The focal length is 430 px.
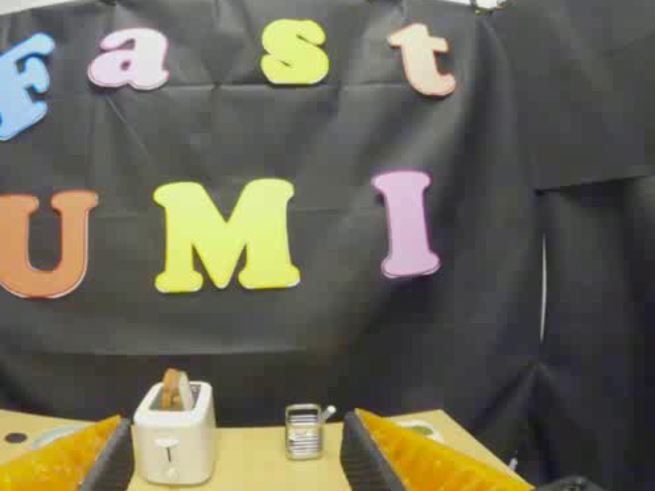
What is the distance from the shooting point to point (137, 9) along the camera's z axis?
3.467 ft

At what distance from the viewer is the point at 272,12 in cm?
114.1

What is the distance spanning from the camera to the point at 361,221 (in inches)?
42.88

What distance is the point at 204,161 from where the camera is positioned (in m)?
1.048

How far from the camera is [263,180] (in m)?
1.071

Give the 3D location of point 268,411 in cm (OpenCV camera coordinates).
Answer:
(-13.0, 47.1, 99.5)

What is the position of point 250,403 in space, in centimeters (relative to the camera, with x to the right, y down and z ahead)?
(-17.6, 44.5, 98.7)

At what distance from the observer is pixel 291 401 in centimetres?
100.9

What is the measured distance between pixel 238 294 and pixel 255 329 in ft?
0.340

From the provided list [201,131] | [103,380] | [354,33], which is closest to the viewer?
[103,380]

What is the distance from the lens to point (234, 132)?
3.516 ft

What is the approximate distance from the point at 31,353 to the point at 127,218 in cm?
48.6

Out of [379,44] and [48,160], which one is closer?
[48,160]

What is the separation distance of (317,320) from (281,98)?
0.673 m

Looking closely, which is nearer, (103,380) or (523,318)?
(103,380)

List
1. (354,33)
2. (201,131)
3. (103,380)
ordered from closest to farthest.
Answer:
(103,380) < (201,131) < (354,33)

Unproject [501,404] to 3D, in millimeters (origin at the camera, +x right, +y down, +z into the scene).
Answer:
(544, 527, 1145)

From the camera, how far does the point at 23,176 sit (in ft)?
3.078

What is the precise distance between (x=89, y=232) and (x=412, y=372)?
36.65 inches

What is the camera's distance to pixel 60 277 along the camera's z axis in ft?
3.043

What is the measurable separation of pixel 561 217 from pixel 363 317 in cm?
66.8

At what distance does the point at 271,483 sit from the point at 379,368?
469mm
